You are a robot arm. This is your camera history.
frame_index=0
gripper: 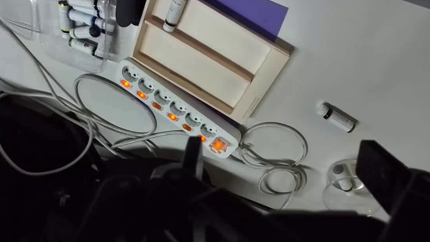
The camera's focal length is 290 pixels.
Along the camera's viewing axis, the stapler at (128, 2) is 53.6 centimetres out.
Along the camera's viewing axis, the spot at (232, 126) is 66.4 centimetres out.
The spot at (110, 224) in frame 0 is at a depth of 8.9 centimetres.
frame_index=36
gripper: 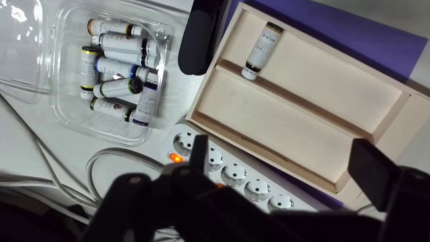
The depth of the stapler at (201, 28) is 35.5 centimetres.
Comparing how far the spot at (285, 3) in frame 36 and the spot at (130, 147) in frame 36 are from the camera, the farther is the spot at (130, 147) in frame 36.
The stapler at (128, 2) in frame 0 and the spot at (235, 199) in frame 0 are 53.1 centimetres apart.
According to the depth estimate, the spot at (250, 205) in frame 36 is 9.1 centimetres from the camera.
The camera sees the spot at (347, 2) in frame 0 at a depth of 47.9 centimetres.
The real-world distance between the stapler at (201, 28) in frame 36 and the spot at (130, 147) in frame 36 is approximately 24.0 centimetres.
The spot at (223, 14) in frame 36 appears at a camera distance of 39.4 centimetres.
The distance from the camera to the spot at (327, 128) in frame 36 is 41.2 centimetres.
